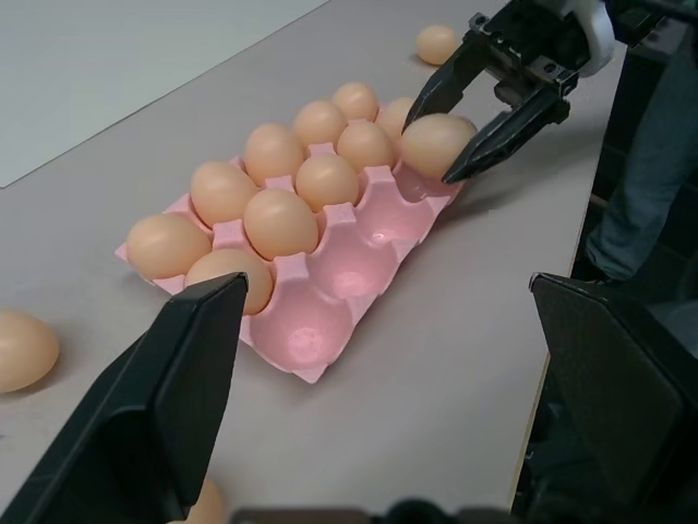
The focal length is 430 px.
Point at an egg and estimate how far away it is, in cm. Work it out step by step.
Position in the image: (29, 348)
Edges: (29, 316), (29, 384)
Span in the image = 384 - 316 = 68 px
Physical span ≈ 3.2 cm
Distance = focal length × physical span / span in the image = 430 × 3.2 / 68 = 20.2 cm
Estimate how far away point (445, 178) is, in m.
0.254
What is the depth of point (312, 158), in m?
0.260
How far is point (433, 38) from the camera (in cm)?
42.7
